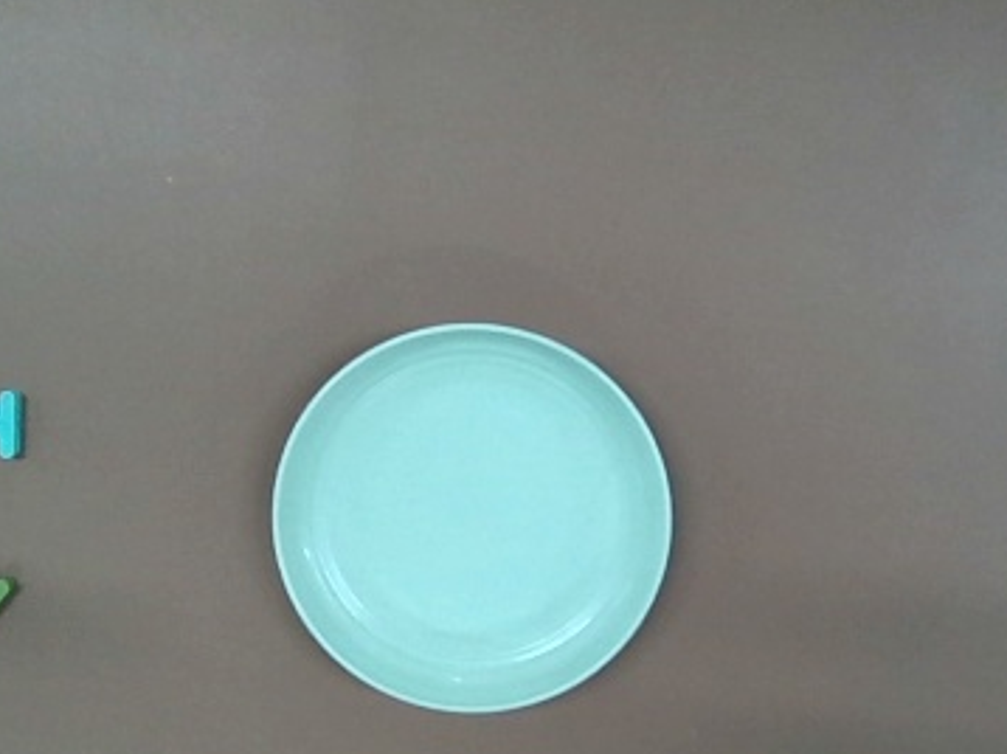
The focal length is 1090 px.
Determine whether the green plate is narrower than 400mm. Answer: Yes
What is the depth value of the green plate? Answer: About 562mm
